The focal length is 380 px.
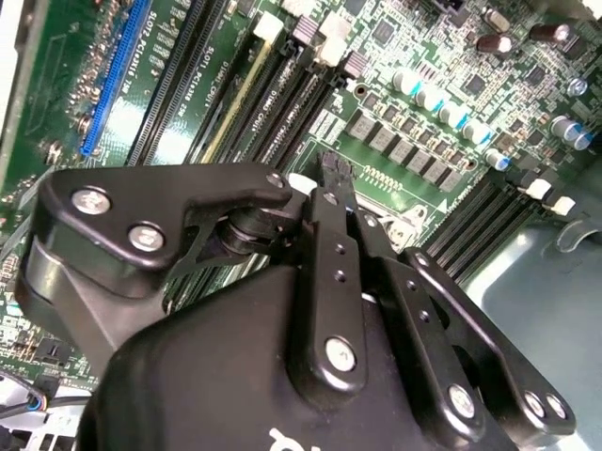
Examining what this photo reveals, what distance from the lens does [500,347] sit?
100 mm

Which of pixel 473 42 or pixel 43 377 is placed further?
pixel 43 377

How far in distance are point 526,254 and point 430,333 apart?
0.149 meters

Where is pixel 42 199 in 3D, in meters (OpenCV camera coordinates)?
(-0.045, -0.004, 0.065)

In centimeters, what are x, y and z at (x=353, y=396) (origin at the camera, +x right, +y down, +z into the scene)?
(0.9, 2.9, 6.2)

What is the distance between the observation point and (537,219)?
0.637 feet

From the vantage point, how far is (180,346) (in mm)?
59

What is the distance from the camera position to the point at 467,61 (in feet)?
0.474

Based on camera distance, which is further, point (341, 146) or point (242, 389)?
point (341, 146)

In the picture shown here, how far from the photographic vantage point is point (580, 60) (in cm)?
15.1

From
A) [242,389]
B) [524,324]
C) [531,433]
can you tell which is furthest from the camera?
[524,324]

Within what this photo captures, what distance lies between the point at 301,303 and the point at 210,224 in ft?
0.116

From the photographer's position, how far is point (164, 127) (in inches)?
5.52

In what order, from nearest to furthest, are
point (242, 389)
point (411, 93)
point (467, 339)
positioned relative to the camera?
point (242, 389)
point (467, 339)
point (411, 93)

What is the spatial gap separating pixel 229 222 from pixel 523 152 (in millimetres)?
141

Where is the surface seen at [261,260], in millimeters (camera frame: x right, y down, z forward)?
(-18, 18, 182)

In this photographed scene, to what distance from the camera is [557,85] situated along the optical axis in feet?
0.511

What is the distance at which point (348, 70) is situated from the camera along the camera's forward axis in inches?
4.79

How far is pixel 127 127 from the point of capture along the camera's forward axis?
0.140m

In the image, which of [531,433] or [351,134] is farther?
[351,134]

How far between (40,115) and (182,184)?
0.032m

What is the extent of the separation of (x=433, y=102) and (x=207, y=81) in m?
0.086

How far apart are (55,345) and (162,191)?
160 mm
